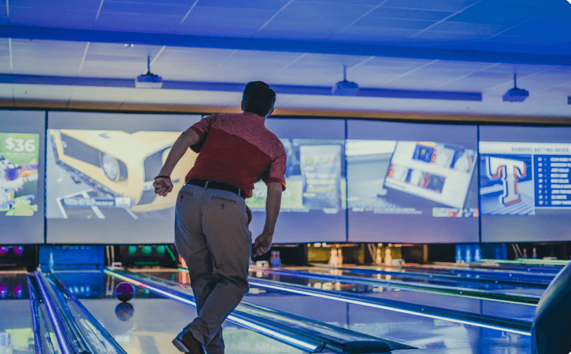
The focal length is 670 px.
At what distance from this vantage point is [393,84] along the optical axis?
365 inches

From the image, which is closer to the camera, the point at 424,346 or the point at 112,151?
the point at 424,346

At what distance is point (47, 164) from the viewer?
990 cm

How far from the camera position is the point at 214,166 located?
245cm

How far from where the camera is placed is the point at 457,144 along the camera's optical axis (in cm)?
1146

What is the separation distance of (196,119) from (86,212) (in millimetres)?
2215

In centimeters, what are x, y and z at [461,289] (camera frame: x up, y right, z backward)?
(-105, 165, -631)

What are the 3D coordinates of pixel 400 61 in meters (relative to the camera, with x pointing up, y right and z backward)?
(1.33, 1.34, -7.80)

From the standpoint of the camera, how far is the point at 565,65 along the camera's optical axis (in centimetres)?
766

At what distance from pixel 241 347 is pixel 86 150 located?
7500mm

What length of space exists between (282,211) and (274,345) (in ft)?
24.3

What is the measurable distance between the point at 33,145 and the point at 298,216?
13.7 ft

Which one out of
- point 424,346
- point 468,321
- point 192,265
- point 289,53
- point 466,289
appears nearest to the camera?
point 192,265

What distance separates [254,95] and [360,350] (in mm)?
1208

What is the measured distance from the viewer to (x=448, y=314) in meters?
4.50

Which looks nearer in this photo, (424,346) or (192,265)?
(192,265)

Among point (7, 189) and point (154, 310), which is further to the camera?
point (7, 189)

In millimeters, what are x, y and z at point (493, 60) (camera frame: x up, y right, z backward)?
(1282, 2304, -7447)

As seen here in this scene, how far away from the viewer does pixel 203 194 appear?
2377 millimetres

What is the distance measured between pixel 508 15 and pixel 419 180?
5258 mm

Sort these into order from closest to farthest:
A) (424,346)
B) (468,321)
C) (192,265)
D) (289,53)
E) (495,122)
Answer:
(192,265) < (424,346) < (468,321) < (289,53) < (495,122)

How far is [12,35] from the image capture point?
20.9 feet

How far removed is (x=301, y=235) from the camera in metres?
10.8
